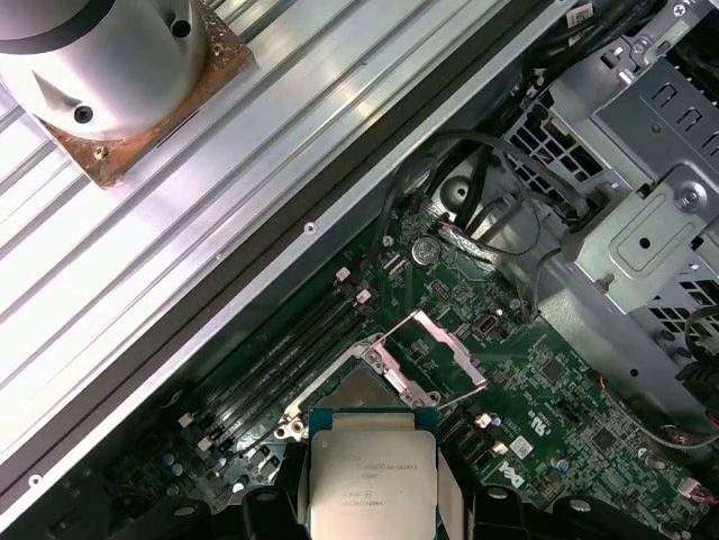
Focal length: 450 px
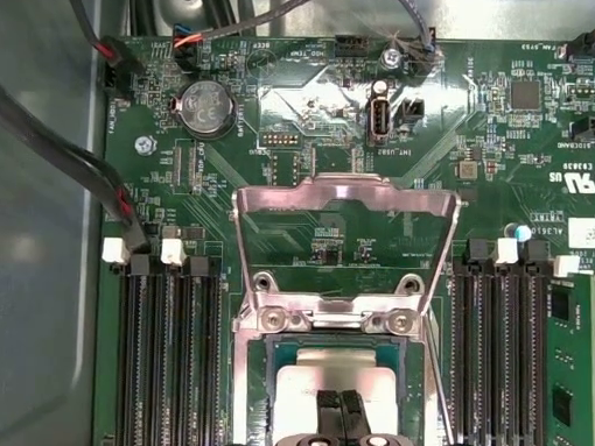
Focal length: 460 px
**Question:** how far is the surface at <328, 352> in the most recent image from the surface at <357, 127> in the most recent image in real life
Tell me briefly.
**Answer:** ~85 mm

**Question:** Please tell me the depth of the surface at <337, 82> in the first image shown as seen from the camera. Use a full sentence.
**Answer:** The surface at <337, 82> in the first image shown sits about 353 mm away.

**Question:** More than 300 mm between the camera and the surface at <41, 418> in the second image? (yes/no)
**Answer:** No

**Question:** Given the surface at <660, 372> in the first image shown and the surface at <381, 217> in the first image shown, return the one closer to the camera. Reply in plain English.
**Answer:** The surface at <381, 217> in the first image shown, I think.

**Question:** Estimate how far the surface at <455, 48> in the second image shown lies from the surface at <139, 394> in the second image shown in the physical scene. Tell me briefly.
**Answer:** Just about 179 mm.

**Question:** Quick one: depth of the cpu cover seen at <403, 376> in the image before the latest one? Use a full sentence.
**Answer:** The cpu cover seen at <403, 376> in the image before the latest one sits about 301 mm away.

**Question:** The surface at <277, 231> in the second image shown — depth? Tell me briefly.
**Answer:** I'd say 176 mm.

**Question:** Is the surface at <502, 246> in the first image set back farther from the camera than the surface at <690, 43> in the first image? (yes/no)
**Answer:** Yes

